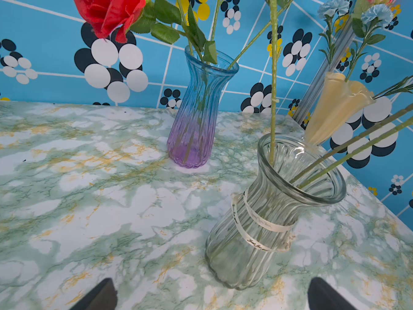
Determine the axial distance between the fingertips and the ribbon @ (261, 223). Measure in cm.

Around 12.8 centimeters to go.

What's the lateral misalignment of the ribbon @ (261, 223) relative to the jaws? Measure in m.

I'd say 0.063 meters right.

